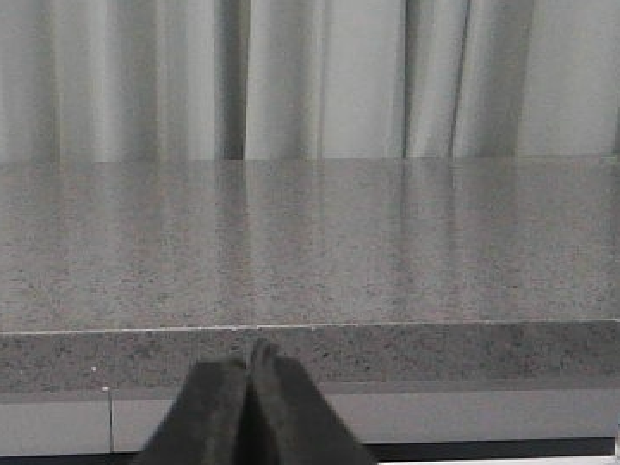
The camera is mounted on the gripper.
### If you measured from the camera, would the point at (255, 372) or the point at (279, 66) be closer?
Should be the point at (255, 372).

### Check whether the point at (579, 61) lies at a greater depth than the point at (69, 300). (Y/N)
Y.

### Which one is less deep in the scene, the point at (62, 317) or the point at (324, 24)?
I'd say the point at (62, 317).

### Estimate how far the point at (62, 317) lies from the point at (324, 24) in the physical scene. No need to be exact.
693 mm

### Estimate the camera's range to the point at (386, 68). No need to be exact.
The camera is 1115 mm from the point at (386, 68).

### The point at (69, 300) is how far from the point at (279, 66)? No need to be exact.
That's roughly 630 mm.

